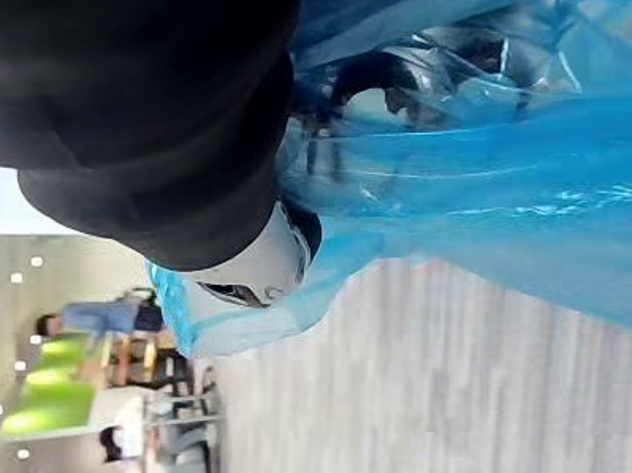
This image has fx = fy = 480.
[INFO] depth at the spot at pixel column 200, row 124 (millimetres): 141
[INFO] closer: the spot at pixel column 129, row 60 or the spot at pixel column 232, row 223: spot at pixel column 129, row 60
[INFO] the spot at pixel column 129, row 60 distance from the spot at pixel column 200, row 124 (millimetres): 26
